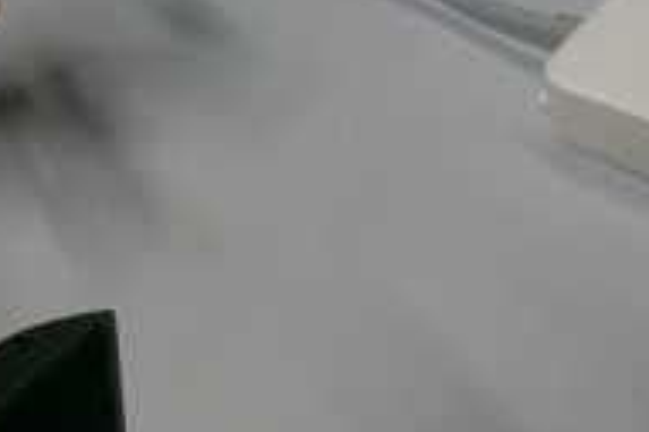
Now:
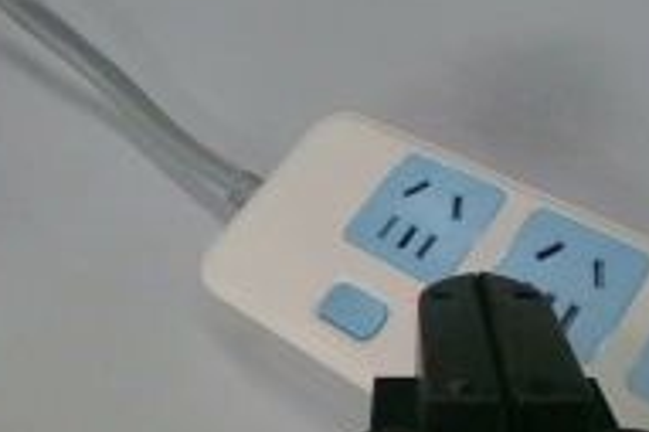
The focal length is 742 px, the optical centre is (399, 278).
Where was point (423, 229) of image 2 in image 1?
out of view
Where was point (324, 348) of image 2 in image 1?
out of view
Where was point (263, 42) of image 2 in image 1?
out of view
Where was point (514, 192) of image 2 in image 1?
out of view
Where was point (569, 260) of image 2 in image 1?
out of view
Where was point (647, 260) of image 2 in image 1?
out of view
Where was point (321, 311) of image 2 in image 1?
out of view
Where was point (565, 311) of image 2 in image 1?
out of view
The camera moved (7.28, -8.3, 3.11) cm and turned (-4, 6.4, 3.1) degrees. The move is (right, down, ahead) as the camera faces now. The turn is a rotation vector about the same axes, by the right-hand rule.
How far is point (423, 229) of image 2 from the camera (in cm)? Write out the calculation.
Match in image 1: out of view, so can't triangulate
Depth by eye ≈ 19.9 cm
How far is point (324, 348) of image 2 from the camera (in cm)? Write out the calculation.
Match in image 1: out of view, so can't triangulate
Depth by eye ≈ 18.9 cm
